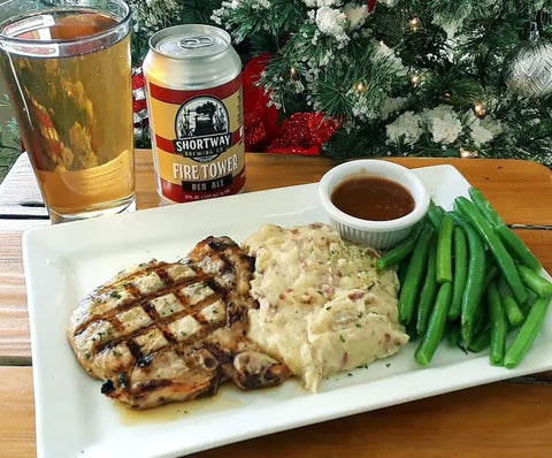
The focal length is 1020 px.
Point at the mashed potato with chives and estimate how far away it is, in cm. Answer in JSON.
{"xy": [321, 302], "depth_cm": 60.7}
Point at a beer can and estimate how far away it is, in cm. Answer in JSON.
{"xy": [196, 112], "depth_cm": 68.2}
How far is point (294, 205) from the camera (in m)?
0.716
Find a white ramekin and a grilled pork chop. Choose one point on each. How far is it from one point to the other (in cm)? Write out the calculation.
White ramekin: at (367, 227), depth ≈ 64.7 cm
Grilled pork chop: at (174, 329), depth ≈ 59.5 cm
Offset in the image plane ≈ 13.1 cm
Depth offset = 64.7 − 59.5 = 5.2 cm
Distance = √(offset in the image plane² + depth offset²) = √(13.1² + 5.2²) = 14.1 cm
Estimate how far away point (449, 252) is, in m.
0.641
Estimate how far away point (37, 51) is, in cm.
62.9
